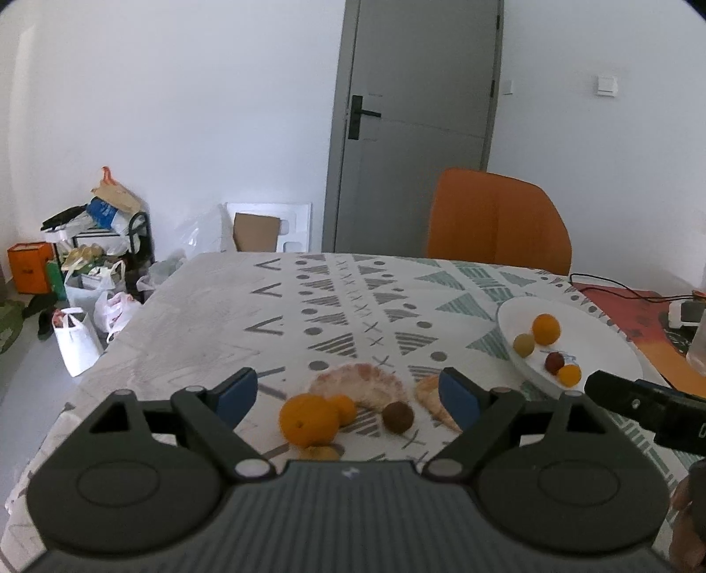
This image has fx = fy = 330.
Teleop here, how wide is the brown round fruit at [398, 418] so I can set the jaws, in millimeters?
25 mm.
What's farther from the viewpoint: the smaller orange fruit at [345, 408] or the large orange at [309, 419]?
The smaller orange fruit.
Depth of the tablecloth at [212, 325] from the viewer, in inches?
13.3 in.
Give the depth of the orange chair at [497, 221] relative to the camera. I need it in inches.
32.9 in.
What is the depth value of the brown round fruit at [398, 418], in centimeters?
23.7 cm.
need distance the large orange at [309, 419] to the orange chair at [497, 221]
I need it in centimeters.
81.7 cm.
